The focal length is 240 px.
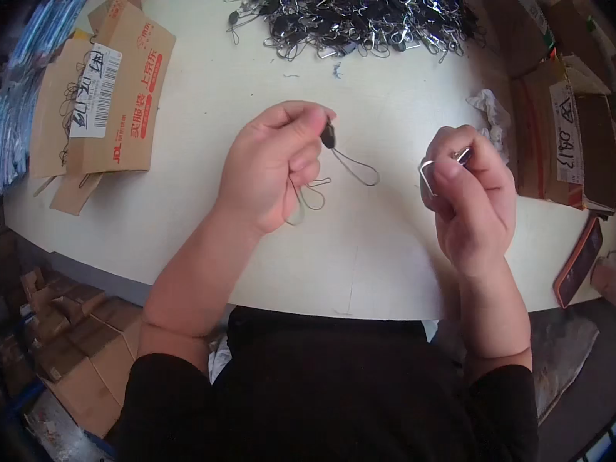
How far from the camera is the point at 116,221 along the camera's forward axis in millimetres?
274

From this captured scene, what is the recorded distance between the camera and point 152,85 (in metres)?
0.21

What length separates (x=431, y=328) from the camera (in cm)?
40.5

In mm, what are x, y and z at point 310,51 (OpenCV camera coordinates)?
(1, -197, 206)

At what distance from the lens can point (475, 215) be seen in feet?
0.34

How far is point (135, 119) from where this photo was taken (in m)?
0.20

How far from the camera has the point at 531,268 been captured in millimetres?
214

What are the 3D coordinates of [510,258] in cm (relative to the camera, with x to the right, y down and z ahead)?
(25.2, 3.4, 21.4)

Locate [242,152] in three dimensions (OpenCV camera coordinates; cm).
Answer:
(-4.8, -5.7, 16.2)

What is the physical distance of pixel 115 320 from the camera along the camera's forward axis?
1.24m

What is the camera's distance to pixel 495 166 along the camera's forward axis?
102 millimetres

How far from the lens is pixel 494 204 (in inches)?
4.13
